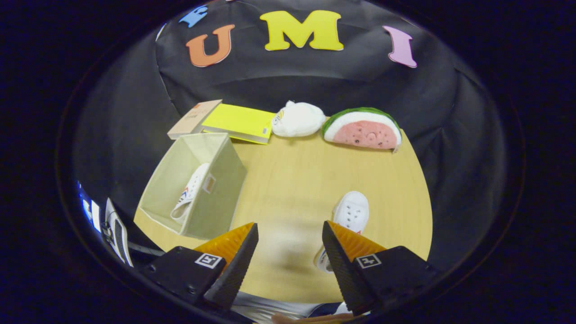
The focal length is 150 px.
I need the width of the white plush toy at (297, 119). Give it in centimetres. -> Approximately 18.4 cm.
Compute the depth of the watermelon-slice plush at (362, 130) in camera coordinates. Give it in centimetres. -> Its depth is about 40.7 cm.
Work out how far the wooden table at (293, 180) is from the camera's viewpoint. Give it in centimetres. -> Approximately 41.3 cm.
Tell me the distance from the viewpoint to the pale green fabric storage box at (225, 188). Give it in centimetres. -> About 30.9 cm.
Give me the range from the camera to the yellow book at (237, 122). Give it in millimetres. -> 496 mm, roughly.
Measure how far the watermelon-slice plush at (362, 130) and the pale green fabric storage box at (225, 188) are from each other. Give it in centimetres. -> Best guess: 43.3 cm.
